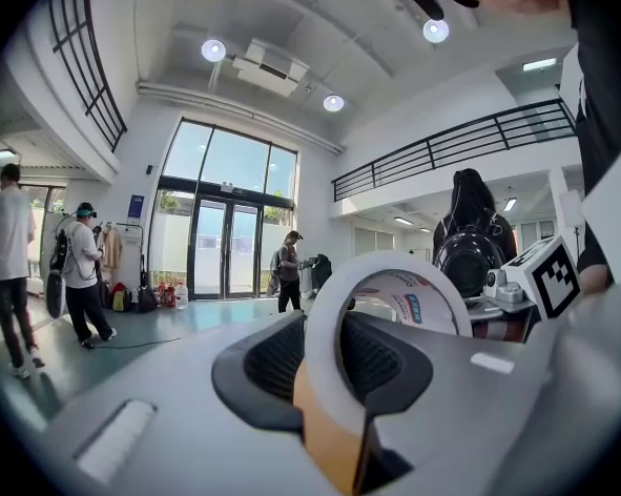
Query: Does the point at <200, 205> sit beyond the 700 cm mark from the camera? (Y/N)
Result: N
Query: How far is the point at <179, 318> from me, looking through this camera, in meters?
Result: That's 2.058 m.
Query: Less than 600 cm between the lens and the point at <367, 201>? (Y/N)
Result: Y
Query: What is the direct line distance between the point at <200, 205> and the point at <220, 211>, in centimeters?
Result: Roughly 46.5 cm in a straight line.
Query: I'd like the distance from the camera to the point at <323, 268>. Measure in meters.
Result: Roughly 2.412 m.
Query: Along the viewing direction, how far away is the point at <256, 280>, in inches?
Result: 148.8 in.
